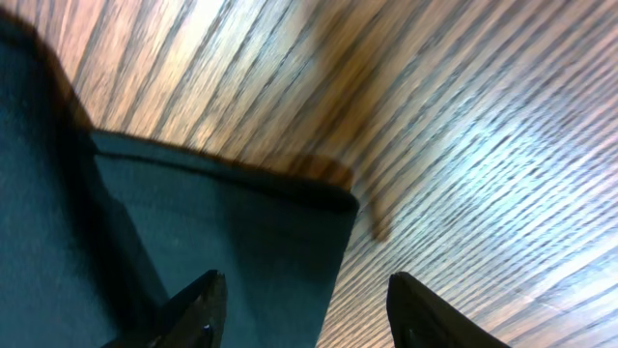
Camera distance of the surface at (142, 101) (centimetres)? 9.3
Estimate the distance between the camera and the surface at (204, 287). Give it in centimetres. 7.9
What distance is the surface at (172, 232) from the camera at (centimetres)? 11.3
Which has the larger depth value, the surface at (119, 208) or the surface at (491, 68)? surface at (119, 208)
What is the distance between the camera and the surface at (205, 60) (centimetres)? 8.5
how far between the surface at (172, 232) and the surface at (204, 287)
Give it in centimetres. 4.2
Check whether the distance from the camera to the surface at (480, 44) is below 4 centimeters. no
